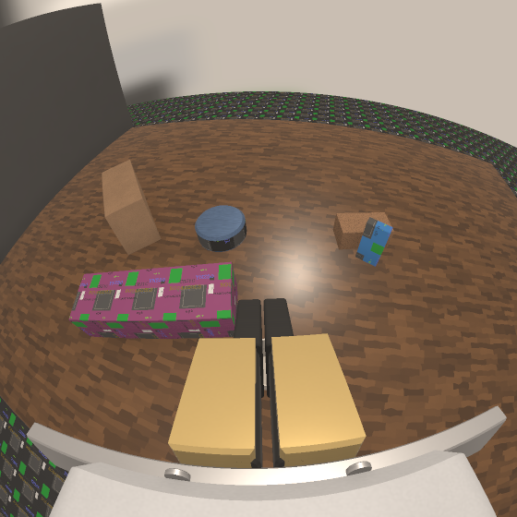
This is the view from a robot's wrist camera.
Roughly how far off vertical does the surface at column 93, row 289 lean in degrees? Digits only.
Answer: 90
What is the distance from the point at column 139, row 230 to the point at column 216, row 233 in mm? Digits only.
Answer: 139
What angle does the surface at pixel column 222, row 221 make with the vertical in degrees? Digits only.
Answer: 90
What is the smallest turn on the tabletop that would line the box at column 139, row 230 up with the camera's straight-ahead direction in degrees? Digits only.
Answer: 26
